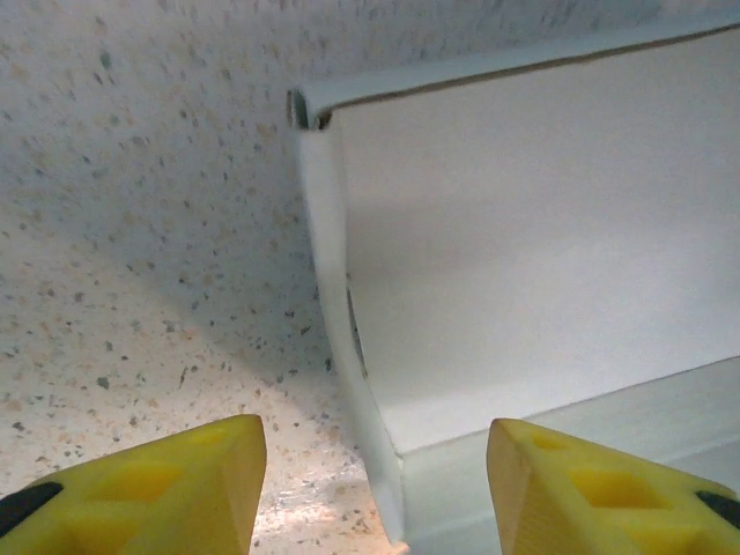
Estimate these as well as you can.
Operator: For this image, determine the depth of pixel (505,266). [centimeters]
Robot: Depth: 16.3 cm.
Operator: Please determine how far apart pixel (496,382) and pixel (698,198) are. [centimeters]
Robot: About 10.8 cm, straight-line.
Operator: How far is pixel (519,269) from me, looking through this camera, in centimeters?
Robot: Roughly 16.4 cm.
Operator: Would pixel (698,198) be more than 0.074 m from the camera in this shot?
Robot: Yep
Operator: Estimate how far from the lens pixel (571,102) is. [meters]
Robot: I'd say 0.163 m.
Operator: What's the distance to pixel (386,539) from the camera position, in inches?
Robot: Looks like 6.3 in.
